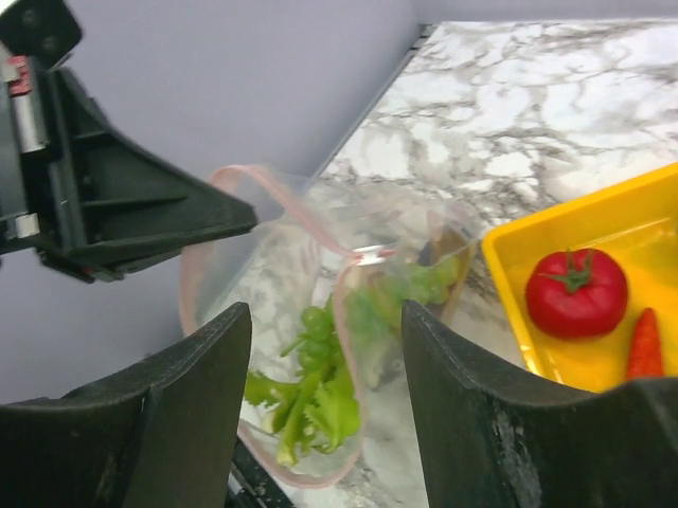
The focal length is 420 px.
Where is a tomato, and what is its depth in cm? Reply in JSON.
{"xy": [575, 290], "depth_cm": 33.3}
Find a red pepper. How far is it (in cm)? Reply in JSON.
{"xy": [646, 343], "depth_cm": 33.1}
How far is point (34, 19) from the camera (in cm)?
21.5
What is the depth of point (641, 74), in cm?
48.2
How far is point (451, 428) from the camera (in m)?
0.078
